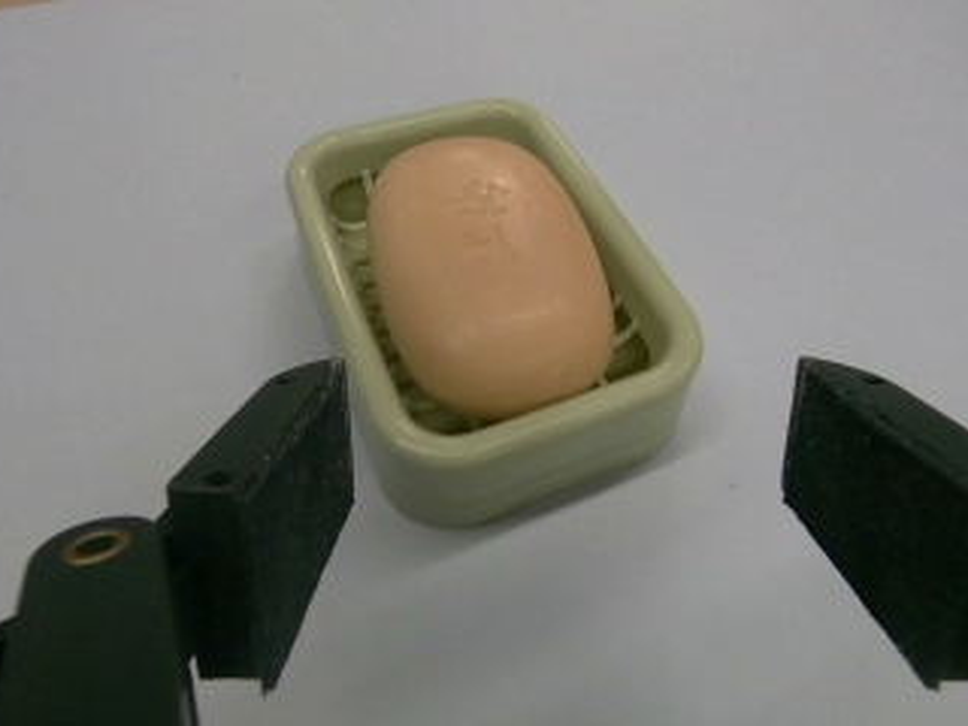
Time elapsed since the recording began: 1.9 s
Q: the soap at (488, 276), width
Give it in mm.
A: It measures about 56 millimeters.
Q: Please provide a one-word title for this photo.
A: Soap
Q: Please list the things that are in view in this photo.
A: The photo shows a peach-coloured bar of soap in a pale green dish, a pale surface and dark gripper jaws.
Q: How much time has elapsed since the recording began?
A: The time elapsed since the recording began is 1.9 s.
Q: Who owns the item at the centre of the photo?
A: The photo cannot show its owner.
